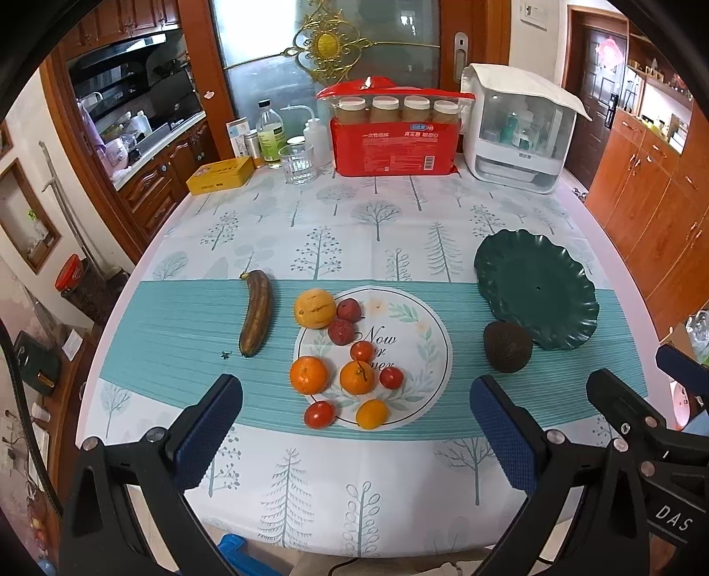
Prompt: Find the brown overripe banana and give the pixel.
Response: x=257, y=313

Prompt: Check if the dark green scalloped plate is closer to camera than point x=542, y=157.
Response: Yes

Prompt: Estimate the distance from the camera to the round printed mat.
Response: Approx. 349 millimeters

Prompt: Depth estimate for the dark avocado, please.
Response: Approx. 277 millimeters

